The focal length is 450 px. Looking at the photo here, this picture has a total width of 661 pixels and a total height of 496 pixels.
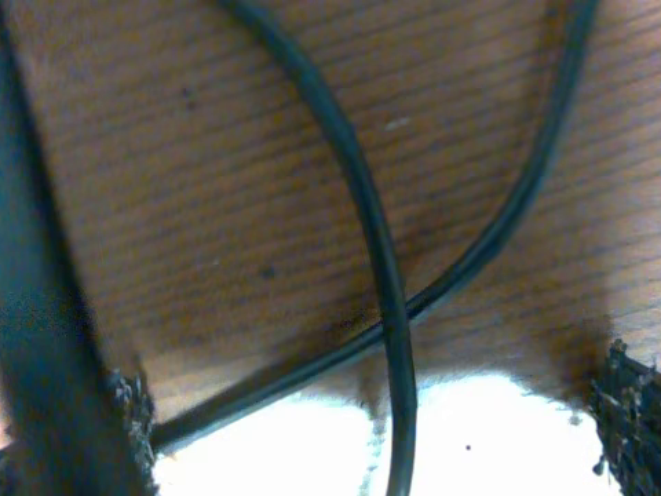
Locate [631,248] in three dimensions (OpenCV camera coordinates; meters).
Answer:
(0.061, 0.000, 0.087)

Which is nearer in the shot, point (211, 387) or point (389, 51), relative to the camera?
point (389, 51)

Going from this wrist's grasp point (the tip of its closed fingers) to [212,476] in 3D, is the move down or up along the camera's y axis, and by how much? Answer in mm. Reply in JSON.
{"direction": "down", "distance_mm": 20}

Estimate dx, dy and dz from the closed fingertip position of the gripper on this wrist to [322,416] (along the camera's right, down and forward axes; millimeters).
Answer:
(-7, 4, 7)

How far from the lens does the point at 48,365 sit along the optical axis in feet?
0.336

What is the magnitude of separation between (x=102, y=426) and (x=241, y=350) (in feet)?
0.095

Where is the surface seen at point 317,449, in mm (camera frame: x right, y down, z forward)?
(-3, 47, 104)

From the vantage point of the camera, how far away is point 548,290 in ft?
0.296

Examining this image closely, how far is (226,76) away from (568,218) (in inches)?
2.83

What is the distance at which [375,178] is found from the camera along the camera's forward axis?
3.43 inches

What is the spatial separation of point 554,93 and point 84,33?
0.088 metres

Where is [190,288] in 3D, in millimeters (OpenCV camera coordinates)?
(-29, 9, 96)

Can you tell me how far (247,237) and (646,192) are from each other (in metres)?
0.080

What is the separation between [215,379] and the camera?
101 millimetres

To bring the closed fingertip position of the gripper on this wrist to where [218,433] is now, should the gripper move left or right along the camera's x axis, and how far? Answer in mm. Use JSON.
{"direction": "left", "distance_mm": 31}

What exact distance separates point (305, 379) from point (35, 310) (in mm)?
60

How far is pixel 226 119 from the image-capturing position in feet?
0.284

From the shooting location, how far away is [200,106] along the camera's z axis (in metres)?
0.086

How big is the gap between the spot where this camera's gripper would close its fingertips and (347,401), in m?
0.005

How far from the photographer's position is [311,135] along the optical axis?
86 millimetres

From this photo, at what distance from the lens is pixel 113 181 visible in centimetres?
9.1

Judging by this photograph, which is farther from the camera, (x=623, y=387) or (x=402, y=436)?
(x=402, y=436)

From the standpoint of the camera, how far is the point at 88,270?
0.316 feet
